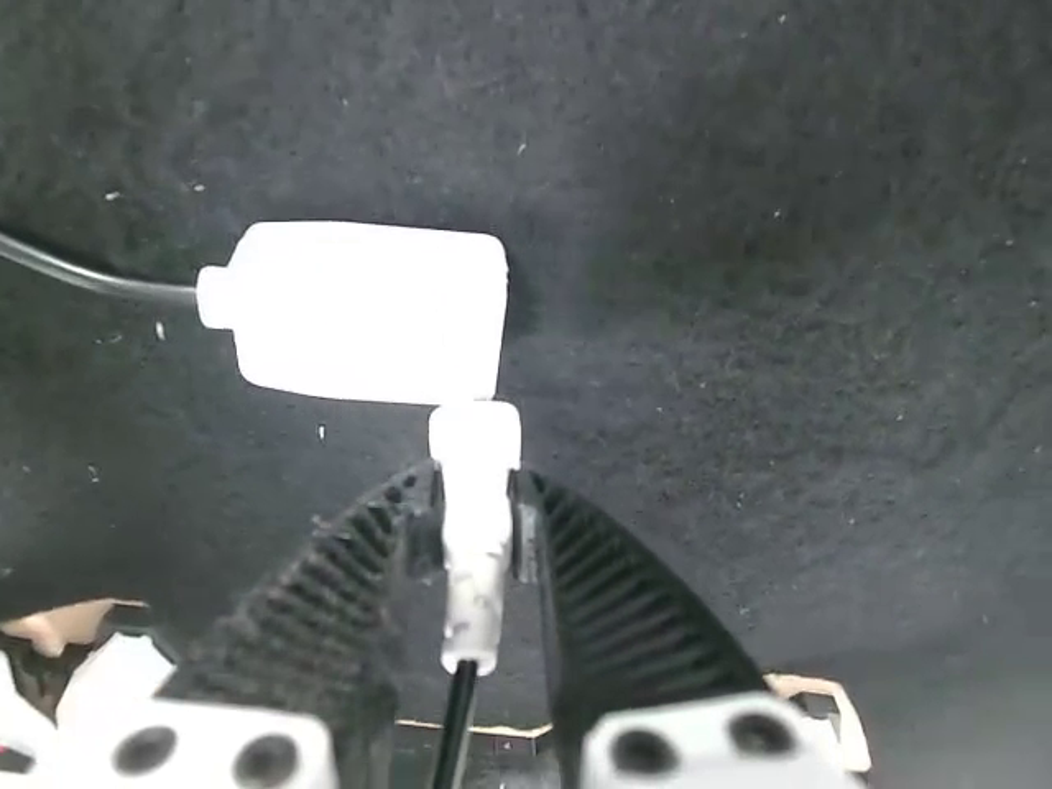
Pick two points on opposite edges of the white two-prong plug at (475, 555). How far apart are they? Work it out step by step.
Actual size: about 4.4 cm
Endpoints: (475, 401), (475, 659)
Apparent size = 659 - 401 = 258 px
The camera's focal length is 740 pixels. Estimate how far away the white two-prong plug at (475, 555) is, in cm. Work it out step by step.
Depth = focal length * actual size / apparent size = 740 * 4.4 / 258 = 12.6 cm
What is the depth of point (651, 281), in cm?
15.0
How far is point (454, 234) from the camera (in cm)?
14.1
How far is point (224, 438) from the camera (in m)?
0.174
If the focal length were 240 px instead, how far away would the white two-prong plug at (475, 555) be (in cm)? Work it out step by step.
Depth = focal length * actual size / apparent size = 240 * 4.4 / 258 = 4.1 cm
